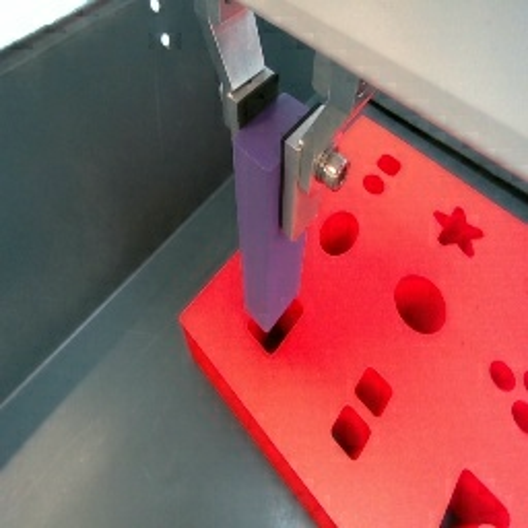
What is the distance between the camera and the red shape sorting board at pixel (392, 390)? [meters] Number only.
0.198
